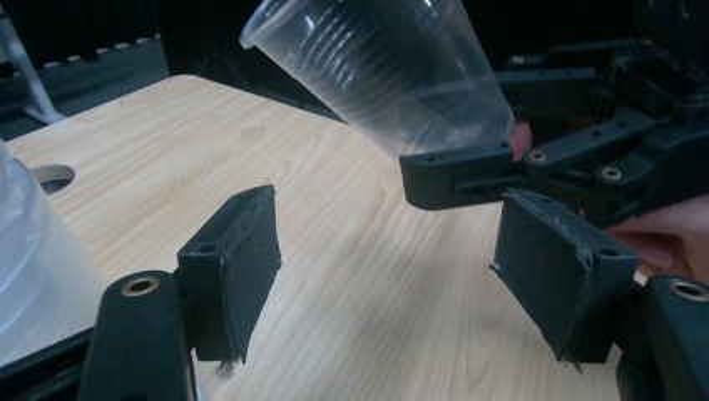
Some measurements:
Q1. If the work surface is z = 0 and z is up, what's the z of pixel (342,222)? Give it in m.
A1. Pixel (342,222) is 0.000 metres above the work surface.

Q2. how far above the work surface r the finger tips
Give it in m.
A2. The tool tip's height over the work surface is 0.142 metres.

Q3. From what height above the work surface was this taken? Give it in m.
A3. The lens's height over the work surface is 0.220 metres.

